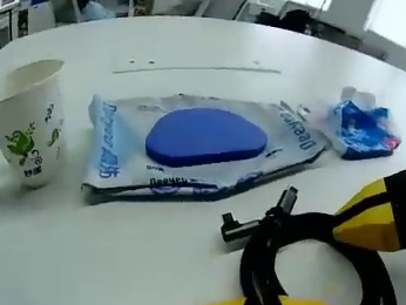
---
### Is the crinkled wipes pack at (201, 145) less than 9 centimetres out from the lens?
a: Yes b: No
b: No

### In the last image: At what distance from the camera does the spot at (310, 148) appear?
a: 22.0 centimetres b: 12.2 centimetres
a: 22.0 centimetres

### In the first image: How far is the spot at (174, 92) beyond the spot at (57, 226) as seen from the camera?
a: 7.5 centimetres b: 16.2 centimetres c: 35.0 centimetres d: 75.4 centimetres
b: 16.2 centimetres

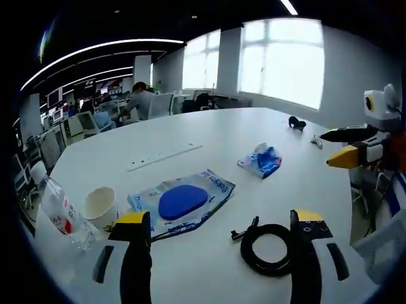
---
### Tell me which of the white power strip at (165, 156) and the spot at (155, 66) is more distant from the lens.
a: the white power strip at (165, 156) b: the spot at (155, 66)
b: the spot at (155, 66)

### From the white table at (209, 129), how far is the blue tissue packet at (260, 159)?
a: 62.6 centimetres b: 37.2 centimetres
b: 37.2 centimetres

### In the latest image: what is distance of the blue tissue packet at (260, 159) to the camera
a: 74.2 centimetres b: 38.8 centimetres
b: 38.8 centimetres

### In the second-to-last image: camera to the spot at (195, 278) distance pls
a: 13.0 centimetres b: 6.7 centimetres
a: 13.0 centimetres

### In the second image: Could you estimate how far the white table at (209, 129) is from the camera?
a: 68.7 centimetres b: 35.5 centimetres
a: 68.7 centimetres

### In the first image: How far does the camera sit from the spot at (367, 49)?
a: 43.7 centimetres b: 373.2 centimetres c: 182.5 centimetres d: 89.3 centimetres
c: 182.5 centimetres

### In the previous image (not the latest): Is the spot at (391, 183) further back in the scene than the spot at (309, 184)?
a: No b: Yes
a: No

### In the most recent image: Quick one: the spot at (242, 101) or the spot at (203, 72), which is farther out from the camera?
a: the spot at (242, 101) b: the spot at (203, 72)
b: the spot at (203, 72)

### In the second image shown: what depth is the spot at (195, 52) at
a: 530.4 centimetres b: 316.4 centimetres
b: 316.4 centimetres

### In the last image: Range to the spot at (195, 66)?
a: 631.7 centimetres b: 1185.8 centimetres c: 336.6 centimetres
c: 336.6 centimetres

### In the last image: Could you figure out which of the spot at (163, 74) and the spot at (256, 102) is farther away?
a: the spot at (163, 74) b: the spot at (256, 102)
a: the spot at (163, 74)

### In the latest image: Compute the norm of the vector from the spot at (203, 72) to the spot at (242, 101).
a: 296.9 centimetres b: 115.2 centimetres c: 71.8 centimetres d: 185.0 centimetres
d: 185.0 centimetres

